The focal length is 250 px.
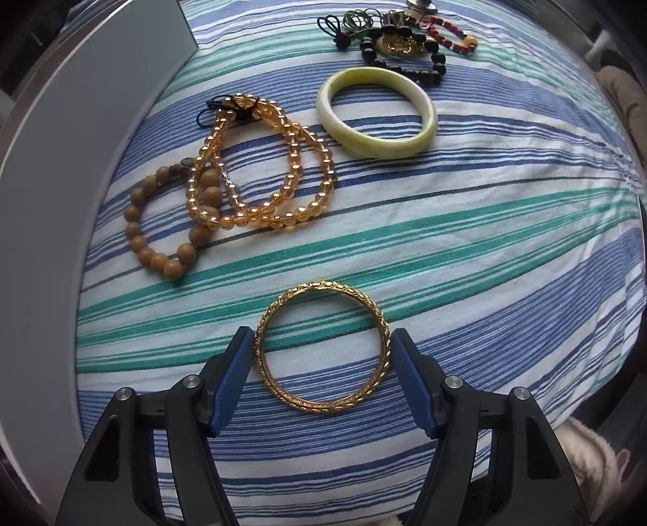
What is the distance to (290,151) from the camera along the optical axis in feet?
0.412

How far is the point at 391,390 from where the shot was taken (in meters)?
0.116

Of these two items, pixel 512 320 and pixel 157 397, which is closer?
pixel 157 397

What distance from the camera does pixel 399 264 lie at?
0.405 feet

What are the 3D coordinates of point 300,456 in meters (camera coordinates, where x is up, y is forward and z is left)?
(-0.105, 0.111, 0.011)

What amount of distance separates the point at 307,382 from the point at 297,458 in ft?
0.167

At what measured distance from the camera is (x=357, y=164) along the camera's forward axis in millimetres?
129

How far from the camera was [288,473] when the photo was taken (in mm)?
109

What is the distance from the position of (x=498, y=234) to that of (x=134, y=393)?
199mm

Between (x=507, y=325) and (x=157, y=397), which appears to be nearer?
(x=157, y=397)

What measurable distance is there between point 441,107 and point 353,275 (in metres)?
0.137

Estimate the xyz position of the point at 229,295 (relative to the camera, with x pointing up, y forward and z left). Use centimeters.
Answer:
(-1.4, 12.1, 4.7)

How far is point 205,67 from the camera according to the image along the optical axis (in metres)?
0.141

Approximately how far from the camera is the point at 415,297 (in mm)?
121

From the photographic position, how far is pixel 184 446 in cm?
4.6

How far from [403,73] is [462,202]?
0.107 meters

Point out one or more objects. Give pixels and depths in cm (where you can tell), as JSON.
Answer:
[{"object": "pale green bangle", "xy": [377, 111]}, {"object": "brown bead bracelet", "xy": [162, 227]}, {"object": "grey box", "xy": [61, 162]}, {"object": "striped sheet", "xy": [465, 243], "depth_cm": 12.4}, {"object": "gold bangle", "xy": [322, 347]}, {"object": "red bead bracelet", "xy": [459, 48]}]
